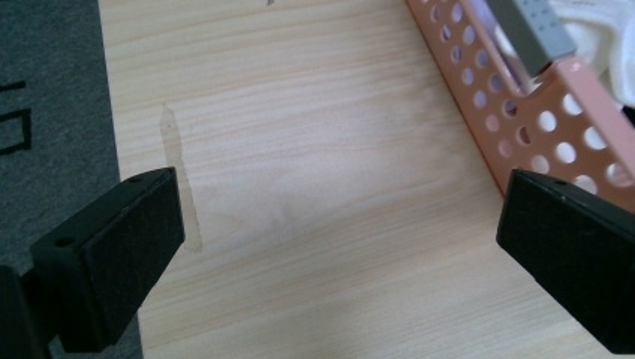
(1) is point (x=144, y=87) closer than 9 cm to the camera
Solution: No
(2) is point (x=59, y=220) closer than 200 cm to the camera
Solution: Yes
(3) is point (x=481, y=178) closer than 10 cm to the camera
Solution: No
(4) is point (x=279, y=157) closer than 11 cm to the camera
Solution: No
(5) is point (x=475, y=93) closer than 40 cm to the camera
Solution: Yes
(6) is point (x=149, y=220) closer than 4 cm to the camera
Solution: No
